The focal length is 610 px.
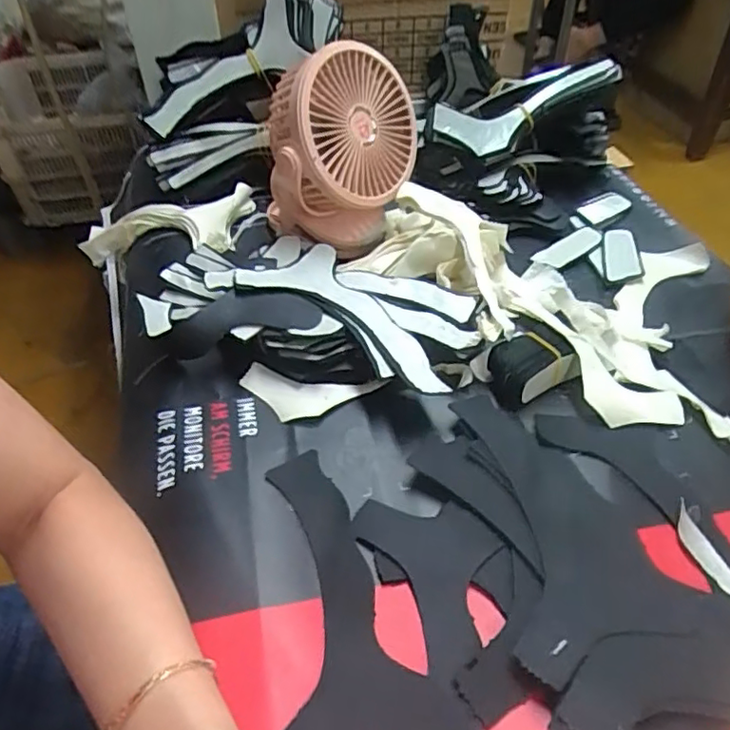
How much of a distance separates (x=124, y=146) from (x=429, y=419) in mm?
1390

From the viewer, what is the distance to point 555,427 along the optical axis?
417 millimetres

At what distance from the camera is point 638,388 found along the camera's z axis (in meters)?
0.430

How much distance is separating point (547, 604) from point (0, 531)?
0.930ft

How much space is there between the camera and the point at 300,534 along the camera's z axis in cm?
36.3

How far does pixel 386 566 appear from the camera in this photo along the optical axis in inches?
13.75

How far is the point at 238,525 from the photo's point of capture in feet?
1.217

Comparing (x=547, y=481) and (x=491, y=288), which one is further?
(x=491, y=288)

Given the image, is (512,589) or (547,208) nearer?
(512,589)

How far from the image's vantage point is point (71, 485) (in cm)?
31.8

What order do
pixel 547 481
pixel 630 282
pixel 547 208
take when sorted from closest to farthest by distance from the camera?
pixel 547 481, pixel 630 282, pixel 547 208

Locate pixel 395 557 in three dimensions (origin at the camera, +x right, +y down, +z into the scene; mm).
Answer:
(18, 112, 353)

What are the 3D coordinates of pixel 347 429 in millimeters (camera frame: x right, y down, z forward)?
(-12, 45, 424)

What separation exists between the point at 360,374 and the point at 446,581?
0.161 m

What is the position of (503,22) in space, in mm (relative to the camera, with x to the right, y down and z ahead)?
(160, -396, 703)

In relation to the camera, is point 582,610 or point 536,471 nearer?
point 582,610

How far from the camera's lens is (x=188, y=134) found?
2.000 feet

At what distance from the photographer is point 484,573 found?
13.57 inches

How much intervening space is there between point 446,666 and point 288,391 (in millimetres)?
212

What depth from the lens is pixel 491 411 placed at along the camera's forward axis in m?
0.426

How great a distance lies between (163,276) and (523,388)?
0.312 m

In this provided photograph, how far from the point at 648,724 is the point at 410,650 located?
11.5 cm

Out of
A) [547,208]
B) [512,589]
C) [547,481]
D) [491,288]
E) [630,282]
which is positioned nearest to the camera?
[512,589]
